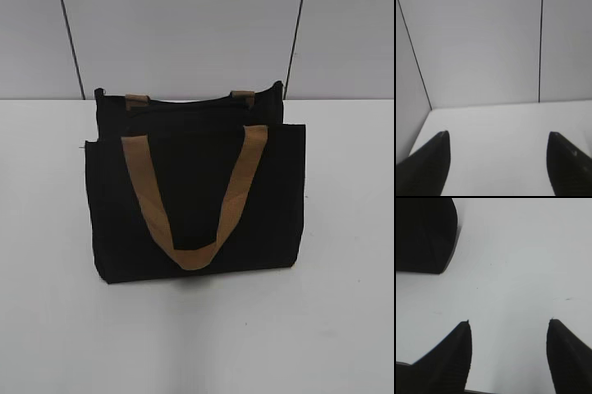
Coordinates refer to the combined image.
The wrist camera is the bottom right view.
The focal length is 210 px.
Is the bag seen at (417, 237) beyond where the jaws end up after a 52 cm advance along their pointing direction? no
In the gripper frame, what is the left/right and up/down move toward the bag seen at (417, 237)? 14.7 cm to the left and 1.3 cm up, roughly.
